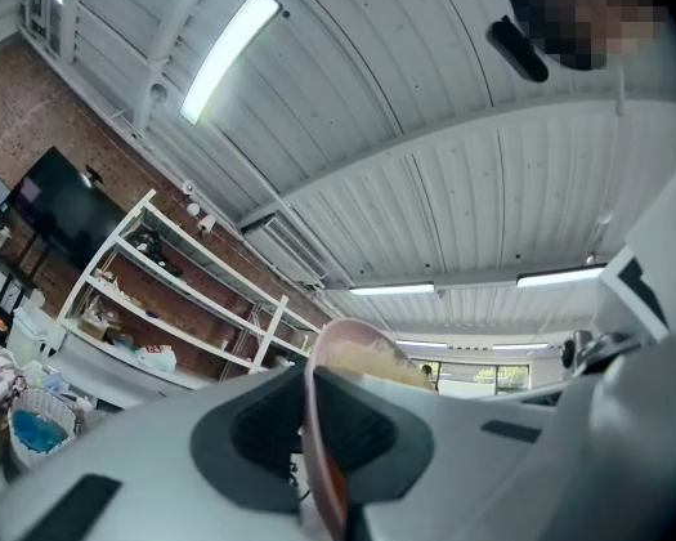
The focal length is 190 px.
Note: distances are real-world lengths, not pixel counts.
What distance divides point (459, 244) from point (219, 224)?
314.2 centimetres

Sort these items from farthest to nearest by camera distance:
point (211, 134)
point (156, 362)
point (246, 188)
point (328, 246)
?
point (328, 246) → point (246, 188) → point (211, 134) → point (156, 362)

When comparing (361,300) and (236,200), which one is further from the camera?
(361,300)

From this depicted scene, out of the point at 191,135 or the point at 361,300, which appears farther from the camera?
the point at 361,300

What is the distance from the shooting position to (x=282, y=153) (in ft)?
5.670

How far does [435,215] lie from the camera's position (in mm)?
1935

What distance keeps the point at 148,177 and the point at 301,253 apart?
233.0 centimetres

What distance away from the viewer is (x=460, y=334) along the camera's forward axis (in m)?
3.743

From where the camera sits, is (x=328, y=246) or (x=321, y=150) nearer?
(x=321, y=150)

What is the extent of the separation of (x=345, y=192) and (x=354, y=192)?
0.315ft

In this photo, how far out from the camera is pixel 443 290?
296.7 cm

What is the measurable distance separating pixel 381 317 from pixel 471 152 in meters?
3.565

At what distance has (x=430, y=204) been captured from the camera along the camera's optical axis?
1844mm

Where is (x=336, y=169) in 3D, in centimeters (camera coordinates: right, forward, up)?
(0.7, 161.3, 89.6)

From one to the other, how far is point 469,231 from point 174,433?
248.9 cm

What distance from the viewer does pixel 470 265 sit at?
2365mm

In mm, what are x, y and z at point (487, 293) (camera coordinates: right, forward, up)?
(2331, 2705, -340)

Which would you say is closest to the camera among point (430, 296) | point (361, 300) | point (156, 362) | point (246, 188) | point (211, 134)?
point (156, 362)

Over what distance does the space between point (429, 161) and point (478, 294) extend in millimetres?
2315

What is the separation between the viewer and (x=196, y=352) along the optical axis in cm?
194.4

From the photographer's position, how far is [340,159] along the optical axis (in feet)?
5.503

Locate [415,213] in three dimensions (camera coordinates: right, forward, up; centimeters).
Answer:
(82.5, 198.4, 60.0)

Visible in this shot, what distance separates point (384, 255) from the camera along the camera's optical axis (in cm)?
269.2
